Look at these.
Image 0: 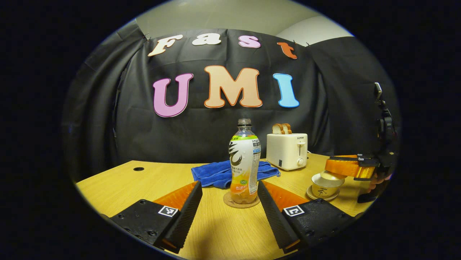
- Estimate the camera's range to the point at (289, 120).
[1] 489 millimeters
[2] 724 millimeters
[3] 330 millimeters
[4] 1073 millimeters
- 2
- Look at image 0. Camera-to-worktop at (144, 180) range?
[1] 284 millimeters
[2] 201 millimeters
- 1
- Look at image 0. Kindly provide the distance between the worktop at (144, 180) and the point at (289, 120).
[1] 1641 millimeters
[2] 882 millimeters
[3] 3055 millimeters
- 2
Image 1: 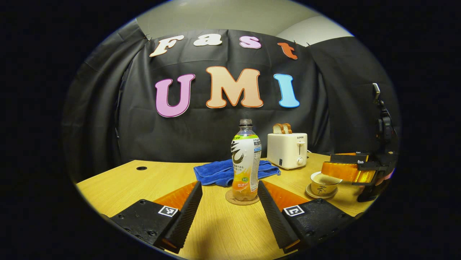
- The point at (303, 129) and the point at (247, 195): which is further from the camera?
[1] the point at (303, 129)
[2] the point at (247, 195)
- 1
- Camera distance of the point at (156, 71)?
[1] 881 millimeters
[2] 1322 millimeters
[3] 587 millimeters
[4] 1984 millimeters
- 3
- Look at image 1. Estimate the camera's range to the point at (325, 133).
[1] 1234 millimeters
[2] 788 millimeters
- 2
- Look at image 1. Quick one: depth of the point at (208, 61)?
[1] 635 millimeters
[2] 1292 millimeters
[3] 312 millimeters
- 1
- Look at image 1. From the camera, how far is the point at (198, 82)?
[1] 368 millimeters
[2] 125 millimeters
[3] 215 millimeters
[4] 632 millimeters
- 4
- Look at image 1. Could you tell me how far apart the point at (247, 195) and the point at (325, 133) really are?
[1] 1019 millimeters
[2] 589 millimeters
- 1
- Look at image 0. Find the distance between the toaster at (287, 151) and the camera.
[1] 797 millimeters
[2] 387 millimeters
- 2
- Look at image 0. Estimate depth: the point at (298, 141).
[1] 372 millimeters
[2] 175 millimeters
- 1
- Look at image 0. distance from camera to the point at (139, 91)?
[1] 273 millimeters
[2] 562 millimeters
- 2
